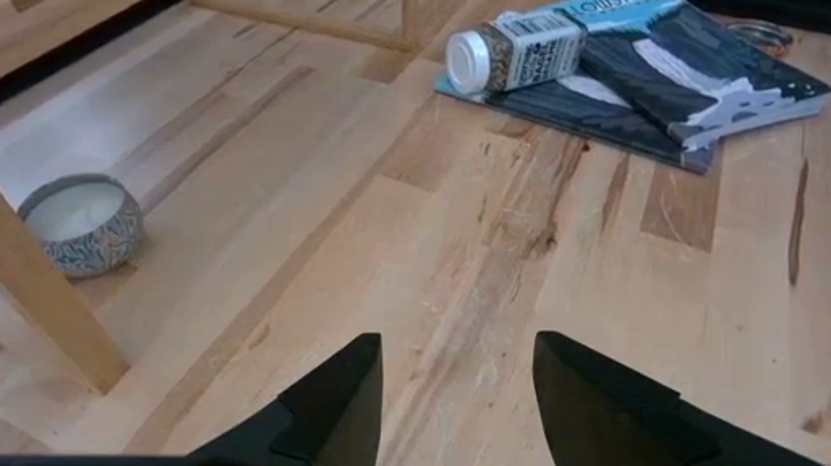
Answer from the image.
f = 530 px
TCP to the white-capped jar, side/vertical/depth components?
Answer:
8 cm to the right, 8 cm up and 33 cm forward
